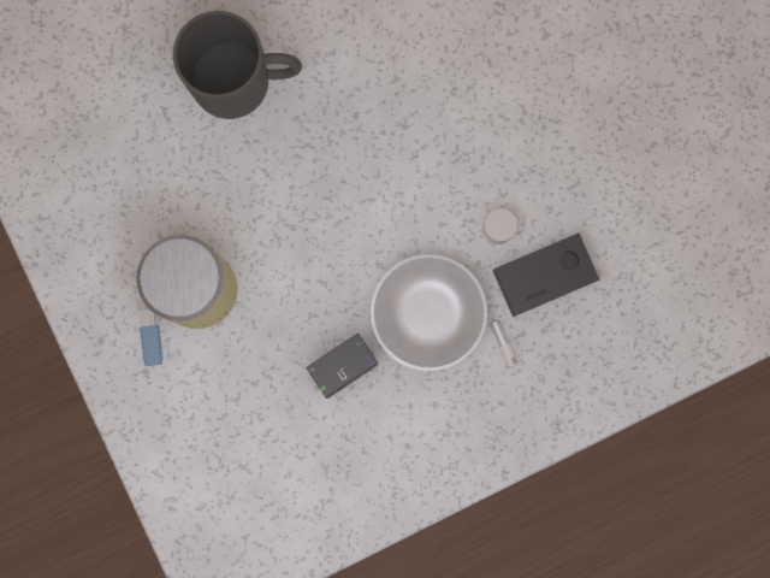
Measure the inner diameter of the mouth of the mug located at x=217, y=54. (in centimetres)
7.3
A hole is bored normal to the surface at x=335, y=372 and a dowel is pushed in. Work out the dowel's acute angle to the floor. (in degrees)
90
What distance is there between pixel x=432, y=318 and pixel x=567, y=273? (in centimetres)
13.2
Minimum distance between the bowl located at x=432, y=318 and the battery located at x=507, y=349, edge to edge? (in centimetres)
1.3
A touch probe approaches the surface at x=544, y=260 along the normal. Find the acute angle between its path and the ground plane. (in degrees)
90
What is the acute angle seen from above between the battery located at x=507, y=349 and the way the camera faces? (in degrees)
27
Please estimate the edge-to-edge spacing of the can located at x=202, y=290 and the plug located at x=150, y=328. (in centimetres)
0.8
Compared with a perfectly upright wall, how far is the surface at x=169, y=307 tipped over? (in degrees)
89
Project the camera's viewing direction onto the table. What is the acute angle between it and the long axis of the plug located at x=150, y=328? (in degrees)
12
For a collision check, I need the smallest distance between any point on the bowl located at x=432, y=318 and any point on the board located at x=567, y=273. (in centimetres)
2.0
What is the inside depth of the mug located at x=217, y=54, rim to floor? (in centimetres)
8.0
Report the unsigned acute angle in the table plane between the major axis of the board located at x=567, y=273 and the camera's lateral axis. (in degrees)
23
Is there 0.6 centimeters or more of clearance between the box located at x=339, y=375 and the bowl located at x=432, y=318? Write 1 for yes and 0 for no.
1
